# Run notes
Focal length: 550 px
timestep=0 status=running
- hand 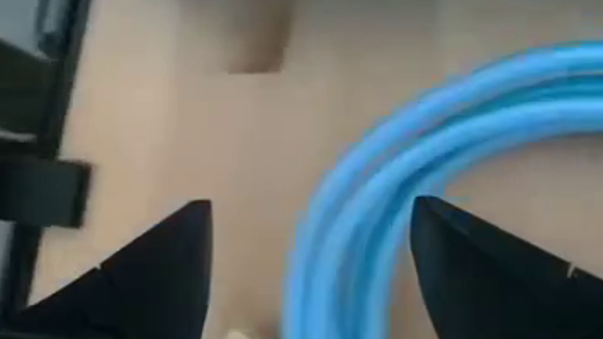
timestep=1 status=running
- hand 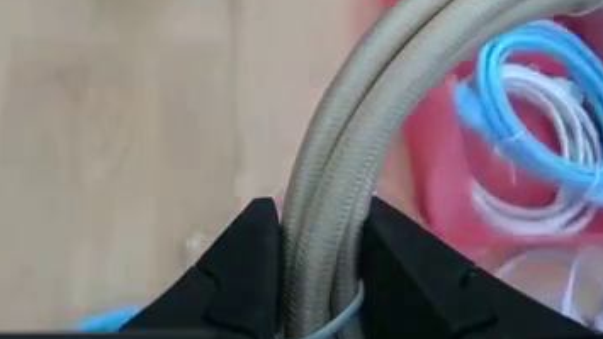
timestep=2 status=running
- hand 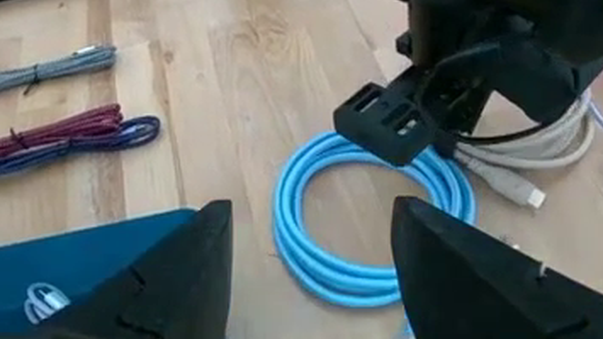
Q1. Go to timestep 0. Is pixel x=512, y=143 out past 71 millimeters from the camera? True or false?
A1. true

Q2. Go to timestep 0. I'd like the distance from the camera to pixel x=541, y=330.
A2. Maybe 70 millimeters.

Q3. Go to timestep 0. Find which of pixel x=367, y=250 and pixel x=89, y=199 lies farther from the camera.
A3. I'd go with pixel x=89, y=199.

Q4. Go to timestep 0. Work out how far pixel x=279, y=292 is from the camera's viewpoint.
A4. 171 millimeters from the camera.

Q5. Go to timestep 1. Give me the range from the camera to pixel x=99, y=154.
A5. It's about 323 millimeters away.

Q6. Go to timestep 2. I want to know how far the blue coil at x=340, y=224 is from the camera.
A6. Estimated at 404 millimeters.

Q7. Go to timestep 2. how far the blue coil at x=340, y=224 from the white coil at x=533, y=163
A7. Around 149 millimeters.

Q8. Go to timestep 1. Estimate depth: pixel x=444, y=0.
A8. Close to 92 millimeters.

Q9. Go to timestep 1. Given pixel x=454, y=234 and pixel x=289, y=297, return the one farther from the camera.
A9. Pixel x=454, y=234.

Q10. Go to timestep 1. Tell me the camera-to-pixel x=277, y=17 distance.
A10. It's roughly 400 millimeters from the lens.

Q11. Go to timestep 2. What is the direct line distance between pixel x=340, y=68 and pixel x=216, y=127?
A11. 123 millimeters

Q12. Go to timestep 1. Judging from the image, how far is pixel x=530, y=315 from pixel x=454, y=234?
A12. Close to 298 millimeters.

